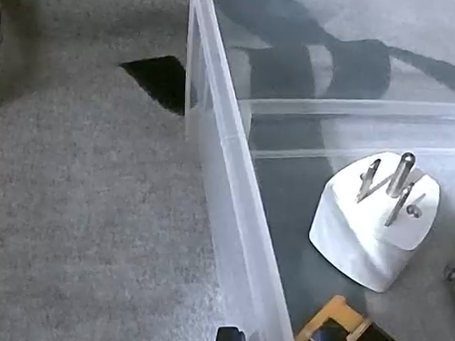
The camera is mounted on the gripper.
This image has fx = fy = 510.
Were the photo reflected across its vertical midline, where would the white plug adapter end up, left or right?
left
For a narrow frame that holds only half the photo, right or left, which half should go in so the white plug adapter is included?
right
